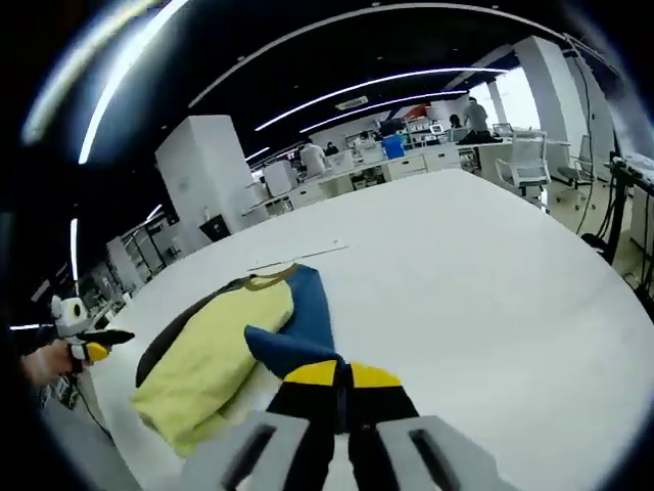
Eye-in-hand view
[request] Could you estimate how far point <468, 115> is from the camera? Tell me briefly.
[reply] The camera sees point <468, 115> at a depth of 2918 millimeters.
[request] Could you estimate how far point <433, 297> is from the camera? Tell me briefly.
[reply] The camera sees point <433, 297> at a depth of 242 millimeters.
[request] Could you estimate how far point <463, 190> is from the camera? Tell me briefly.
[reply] The camera sees point <463, 190> at a depth of 532 millimeters.
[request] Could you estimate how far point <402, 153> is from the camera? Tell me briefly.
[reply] The camera sees point <402, 153> at a depth of 2074 millimeters.
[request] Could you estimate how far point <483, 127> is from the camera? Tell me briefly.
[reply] The camera sees point <483, 127> at a depth of 2837 millimeters.
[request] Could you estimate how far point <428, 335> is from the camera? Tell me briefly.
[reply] The camera sees point <428, 335> at a depth of 199 millimeters.
